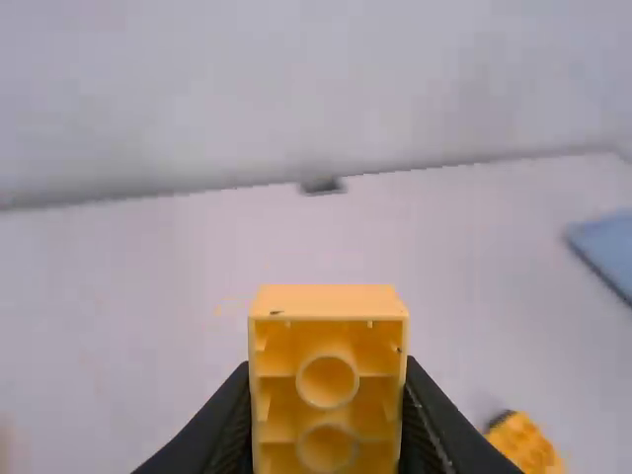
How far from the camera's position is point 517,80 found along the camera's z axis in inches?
23.41

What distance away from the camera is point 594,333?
0.479 metres

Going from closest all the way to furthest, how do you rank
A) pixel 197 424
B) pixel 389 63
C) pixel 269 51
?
1. pixel 197 424
2. pixel 269 51
3. pixel 389 63

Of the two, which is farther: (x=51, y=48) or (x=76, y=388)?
(x=51, y=48)

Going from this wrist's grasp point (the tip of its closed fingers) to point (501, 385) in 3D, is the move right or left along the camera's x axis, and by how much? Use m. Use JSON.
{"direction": "right", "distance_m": 0.181}

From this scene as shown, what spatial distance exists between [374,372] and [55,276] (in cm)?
37.1

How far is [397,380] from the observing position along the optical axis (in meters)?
0.078

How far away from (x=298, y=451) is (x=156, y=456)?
0.032 metres

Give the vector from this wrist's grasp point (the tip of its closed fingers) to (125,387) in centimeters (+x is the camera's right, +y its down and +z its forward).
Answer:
(-15.8, 8.2, 20.7)

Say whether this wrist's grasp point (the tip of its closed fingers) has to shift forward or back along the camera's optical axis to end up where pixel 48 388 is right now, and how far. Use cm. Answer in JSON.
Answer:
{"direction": "forward", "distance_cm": 19.3}

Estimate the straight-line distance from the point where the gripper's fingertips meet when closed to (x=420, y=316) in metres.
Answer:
0.351

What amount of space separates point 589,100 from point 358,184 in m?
0.512

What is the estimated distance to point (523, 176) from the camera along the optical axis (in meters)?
0.701

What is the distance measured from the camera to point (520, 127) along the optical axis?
2.268 ft

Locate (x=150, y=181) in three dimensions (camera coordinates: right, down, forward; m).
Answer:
(-0.203, -0.070, 0.449)

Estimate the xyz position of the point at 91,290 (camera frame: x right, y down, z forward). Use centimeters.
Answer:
(-21.1, 4.5, 34.7)

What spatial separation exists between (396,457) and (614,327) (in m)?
0.556

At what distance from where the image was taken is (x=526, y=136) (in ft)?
2.366

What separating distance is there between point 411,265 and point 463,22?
30.9 cm

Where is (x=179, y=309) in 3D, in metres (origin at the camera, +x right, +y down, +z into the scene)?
(-0.135, 0.064, 0.357)

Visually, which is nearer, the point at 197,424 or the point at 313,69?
the point at 197,424

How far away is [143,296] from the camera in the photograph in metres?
0.356

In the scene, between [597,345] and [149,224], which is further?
[597,345]

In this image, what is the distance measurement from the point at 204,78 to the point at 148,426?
0.322m

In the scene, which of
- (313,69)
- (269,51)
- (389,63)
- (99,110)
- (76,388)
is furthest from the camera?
(389,63)

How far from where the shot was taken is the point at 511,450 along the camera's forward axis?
1.065 feet

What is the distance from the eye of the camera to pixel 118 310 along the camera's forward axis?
0.341m
